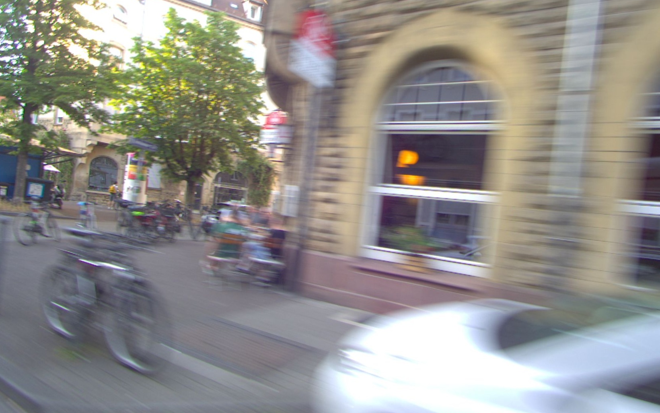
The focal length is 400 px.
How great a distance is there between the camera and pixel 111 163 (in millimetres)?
34734

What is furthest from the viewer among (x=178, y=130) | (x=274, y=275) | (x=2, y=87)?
(x=178, y=130)

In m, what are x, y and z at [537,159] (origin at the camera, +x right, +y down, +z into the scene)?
(2.52, -0.54, 4.84)

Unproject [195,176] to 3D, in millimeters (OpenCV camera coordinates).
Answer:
(-7911, -1677, 23417)

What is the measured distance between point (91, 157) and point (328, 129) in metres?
28.3

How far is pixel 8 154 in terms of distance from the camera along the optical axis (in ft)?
58.5

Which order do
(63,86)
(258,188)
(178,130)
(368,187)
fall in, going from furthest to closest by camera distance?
(258,188) > (178,130) > (63,86) > (368,187)

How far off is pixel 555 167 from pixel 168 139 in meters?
20.1

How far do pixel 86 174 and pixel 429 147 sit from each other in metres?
27.0

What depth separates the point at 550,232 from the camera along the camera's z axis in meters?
4.70

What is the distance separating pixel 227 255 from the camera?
20.9 ft

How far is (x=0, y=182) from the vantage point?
694 inches

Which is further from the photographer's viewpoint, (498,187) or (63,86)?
(63,86)

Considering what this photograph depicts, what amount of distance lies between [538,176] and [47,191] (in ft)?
67.7

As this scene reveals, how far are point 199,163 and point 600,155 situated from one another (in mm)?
21027

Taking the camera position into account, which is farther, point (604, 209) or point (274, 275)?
point (274, 275)

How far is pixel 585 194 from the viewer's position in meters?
4.55

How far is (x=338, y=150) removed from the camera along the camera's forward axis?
6253 millimetres

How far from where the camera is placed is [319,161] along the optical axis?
640 cm

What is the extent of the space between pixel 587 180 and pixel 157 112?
69.6 feet

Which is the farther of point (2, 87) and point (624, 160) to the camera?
point (2, 87)

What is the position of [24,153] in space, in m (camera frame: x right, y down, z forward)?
(-12.29, -2.05, 16.09)

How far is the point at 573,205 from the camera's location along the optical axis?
4.60m
